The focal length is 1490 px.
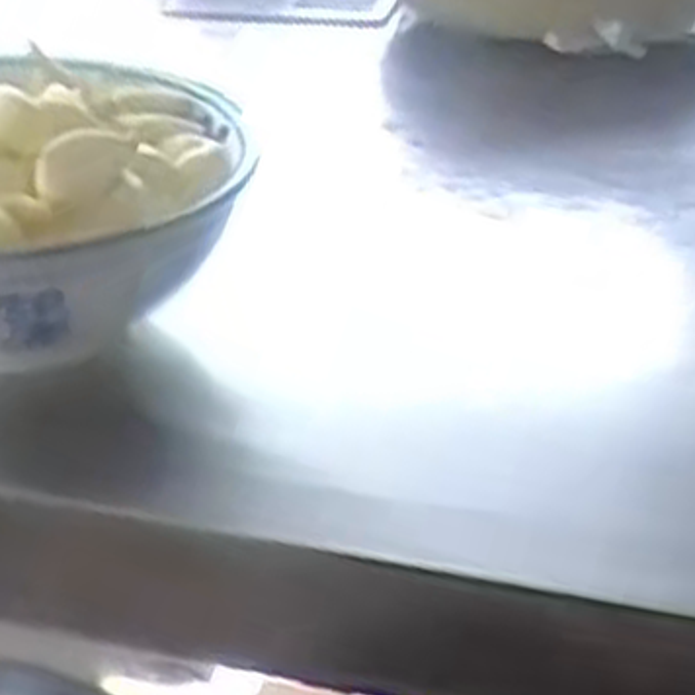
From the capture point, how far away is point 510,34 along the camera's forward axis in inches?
31.03

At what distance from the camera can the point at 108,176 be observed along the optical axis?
433 millimetres

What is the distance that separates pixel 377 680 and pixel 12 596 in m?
0.114

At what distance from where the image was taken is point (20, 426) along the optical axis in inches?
19.01

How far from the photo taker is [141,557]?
41.9 centimetres

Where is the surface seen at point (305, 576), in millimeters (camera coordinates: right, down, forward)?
(-12, 64, 411)

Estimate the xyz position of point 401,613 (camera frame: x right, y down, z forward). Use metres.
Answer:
(0.015, 0.075, 0.414)

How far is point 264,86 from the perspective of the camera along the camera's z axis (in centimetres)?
84.4

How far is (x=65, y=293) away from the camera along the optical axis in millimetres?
425

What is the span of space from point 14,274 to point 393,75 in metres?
0.402

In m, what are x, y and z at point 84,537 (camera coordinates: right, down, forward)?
(-0.075, 0.054, 0.424)

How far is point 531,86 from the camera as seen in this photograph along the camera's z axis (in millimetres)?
755

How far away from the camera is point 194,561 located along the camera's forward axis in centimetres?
41.4

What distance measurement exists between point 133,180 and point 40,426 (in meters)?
0.094

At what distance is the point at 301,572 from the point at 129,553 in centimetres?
5.0

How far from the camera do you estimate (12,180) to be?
44.0 centimetres

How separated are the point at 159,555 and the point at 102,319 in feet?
0.240
